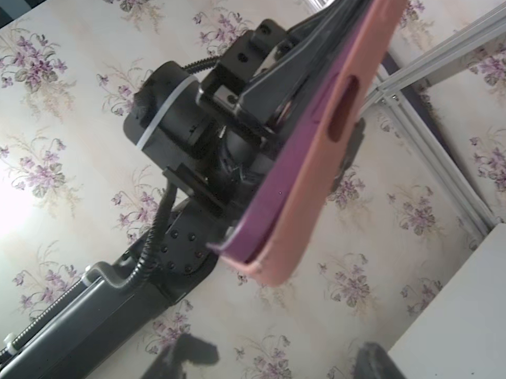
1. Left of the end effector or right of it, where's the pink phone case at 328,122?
right
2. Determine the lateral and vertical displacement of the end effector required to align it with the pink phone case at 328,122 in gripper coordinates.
right 0.8 in, up 2.0 in
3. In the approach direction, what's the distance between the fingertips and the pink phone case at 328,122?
1.4 in
